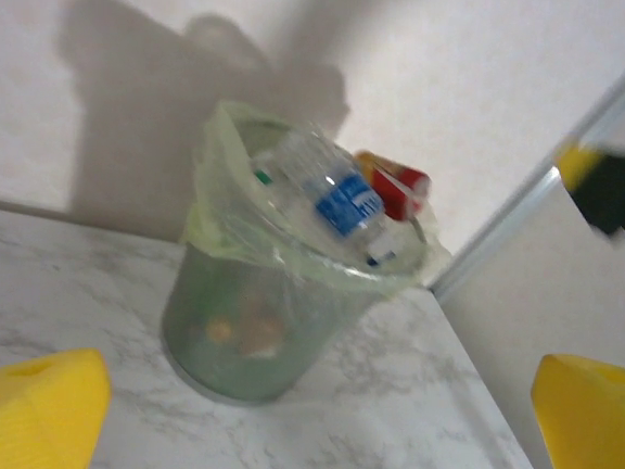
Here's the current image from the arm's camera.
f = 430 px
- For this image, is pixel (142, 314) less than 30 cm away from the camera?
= nope
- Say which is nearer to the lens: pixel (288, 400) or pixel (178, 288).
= pixel (178, 288)
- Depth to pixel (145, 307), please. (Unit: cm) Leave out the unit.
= 58
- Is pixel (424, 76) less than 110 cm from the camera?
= yep
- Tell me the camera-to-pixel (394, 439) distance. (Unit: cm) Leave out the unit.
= 63
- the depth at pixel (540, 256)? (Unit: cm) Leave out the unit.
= 87
